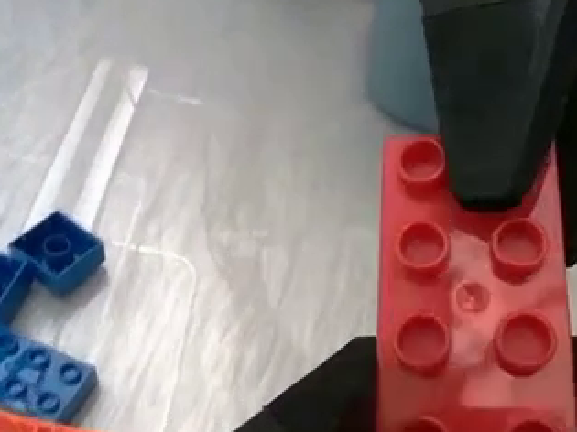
<question>the depth at pixel (369, 370)?
a. 8.9 cm
b. 19.4 cm</question>
<answer>a</answer>
<question>Range to pixel (72, 169)?
a. 8.5 cm
b. 39.9 cm
c. 86.3 cm
d. 18.4 cm</question>
<answer>b</answer>
<question>Can you tell how far pixel (30, 77) is from the camera?
a. 169.8 cm
b. 86.2 cm
c. 43.8 cm</question>
<answer>c</answer>
<question>I'm wondering how far pixel (369, 370) is from pixel (30, 77).
a. 40.9 cm
b. 157.7 cm
c. 80.3 cm</question>
<answer>a</answer>
<question>what is distance between pixel (246, 202) and pixel (369, 114)
a. 2.3 cm
b. 14.2 cm
c. 7.8 cm
d. 4.3 cm</question>
<answer>b</answer>
